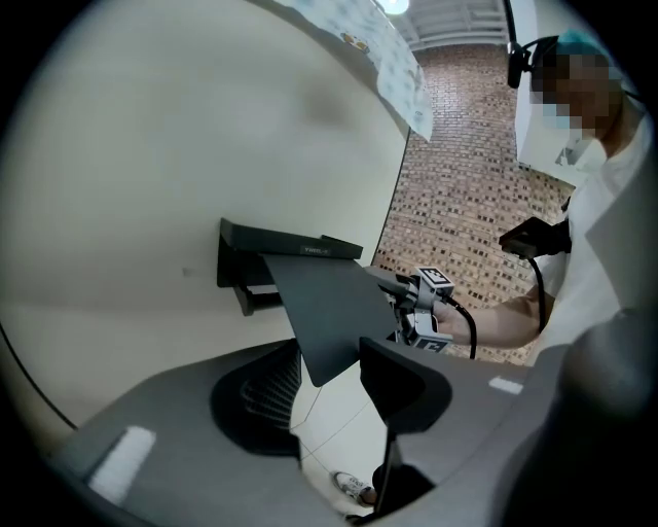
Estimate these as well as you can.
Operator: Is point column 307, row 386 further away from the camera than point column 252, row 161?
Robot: Yes
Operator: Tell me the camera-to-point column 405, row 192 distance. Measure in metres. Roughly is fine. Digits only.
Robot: 1.8
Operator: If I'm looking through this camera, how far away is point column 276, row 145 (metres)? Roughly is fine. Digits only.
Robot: 0.2
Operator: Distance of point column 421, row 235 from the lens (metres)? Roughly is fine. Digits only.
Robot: 1.6
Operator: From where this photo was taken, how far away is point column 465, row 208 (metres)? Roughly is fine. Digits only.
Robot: 1.3
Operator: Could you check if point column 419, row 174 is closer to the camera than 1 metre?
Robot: No
